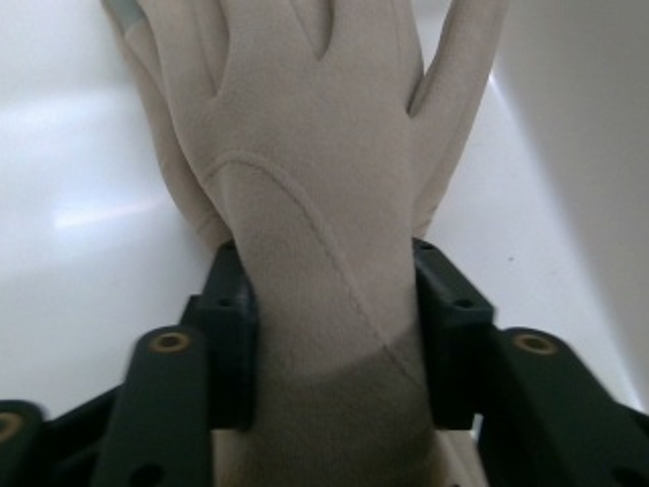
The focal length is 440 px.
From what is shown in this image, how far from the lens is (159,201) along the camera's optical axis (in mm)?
143

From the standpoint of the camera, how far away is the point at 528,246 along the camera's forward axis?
0.163m

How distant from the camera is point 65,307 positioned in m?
0.132

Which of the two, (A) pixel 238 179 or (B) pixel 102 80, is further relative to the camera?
(B) pixel 102 80

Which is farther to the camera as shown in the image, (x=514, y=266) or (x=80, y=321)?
(x=514, y=266)

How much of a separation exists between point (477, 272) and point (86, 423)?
132 mm

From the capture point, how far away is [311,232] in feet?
0.276

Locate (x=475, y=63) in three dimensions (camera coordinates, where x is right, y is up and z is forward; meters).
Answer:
(0.035, 0.042, 0.106)

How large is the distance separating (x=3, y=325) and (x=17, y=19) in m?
0.106

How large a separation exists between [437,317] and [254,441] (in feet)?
0.131

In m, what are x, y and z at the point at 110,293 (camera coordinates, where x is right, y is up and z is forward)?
(-0.069, -0.016, 0.135)

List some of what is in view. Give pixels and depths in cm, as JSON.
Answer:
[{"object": "beige glove", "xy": [311, 173], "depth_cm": 8.5}]

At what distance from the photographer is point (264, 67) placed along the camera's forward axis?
0.090 metres

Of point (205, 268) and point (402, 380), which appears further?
point (205, 268)

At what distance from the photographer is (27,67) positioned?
14.2 cm

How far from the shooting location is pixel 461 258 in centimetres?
15.9

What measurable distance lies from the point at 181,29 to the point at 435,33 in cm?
11.1

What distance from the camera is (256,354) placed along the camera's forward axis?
81 mm
